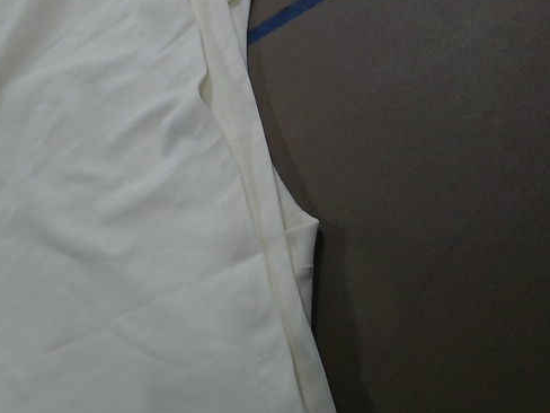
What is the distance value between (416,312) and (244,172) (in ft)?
0.392

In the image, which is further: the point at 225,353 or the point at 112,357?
the point at 112,357

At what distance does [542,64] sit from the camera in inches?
9.68

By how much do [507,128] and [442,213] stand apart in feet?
0.159

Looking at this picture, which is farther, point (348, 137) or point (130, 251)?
point (130, 251)

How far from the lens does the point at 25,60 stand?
1.368ft

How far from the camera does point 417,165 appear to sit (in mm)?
257

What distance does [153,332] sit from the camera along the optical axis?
0.288m

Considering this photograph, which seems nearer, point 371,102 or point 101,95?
point 371,102

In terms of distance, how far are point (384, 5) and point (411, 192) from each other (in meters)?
0.109

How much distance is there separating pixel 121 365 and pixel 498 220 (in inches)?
8.29

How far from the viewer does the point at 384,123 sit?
0.270 metres

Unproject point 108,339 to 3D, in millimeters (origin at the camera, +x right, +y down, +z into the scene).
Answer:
(-97, 77, 298)

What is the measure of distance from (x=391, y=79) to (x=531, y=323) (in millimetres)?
135

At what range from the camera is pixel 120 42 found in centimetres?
37.4

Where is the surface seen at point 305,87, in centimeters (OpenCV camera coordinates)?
(1.7, -6.7, 29.6)

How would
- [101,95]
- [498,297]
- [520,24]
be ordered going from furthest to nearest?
[101,95] → [520,24] → [498,297]

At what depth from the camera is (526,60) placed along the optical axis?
24.9 centimetres

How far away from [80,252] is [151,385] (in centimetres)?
10.1

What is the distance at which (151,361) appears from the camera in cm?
28.2

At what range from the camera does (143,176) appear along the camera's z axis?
0.322m

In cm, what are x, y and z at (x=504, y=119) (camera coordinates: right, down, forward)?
(10.5, -4.0, 24.6)

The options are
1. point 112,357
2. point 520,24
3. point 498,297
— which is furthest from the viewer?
point 112,357
